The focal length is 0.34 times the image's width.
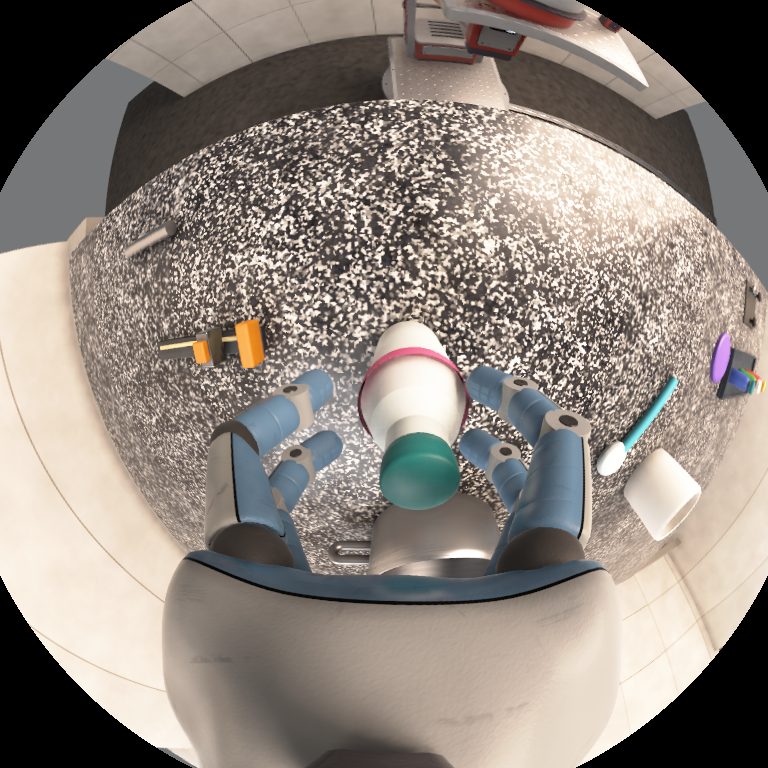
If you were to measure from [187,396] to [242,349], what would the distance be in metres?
0.162

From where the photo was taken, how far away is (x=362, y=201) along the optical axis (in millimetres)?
192

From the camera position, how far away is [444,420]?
4.33 inches

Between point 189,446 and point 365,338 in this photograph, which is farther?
point 189,446

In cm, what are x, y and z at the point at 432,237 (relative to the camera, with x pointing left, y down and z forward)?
(-4.3, -13.0, 20.2)

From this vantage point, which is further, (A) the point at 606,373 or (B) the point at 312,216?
(A) the point at 606,373

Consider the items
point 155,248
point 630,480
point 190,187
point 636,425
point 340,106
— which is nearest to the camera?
point 340,106

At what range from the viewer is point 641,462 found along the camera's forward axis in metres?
0.286

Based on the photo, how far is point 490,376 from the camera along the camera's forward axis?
0.110m

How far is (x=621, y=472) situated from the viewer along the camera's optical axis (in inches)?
11.80

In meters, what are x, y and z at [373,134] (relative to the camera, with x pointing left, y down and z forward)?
(0.010, -0.233, 0.161)

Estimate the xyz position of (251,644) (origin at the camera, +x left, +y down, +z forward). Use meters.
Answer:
(0.016, 0.032, 0.017)

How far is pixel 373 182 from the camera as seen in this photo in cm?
18.4

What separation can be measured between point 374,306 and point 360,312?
0.014 m

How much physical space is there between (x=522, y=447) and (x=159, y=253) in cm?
52.1

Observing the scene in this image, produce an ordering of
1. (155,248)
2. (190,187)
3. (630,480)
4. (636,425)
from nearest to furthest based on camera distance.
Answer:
(190,187) < (155,248) < (636,425) < (630,480)

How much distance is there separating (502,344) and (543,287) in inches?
2.90

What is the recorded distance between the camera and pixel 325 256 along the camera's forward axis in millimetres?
214

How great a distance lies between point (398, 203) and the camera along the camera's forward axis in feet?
0.627

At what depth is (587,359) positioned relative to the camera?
23.3 centimetres

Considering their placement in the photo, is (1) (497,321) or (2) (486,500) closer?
(1) (497,321)

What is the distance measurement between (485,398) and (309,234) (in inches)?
8.19

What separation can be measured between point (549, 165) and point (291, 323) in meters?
0.316
